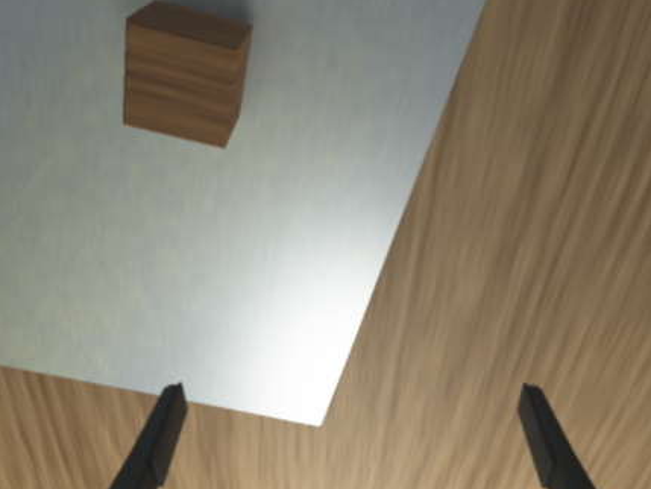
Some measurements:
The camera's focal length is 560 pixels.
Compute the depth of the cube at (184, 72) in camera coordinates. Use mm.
183
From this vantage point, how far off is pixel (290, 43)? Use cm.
21.0
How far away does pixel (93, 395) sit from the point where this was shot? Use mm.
314
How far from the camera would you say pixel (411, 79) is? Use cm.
21.5
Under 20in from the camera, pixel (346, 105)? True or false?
true
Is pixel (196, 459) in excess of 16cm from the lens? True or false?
true
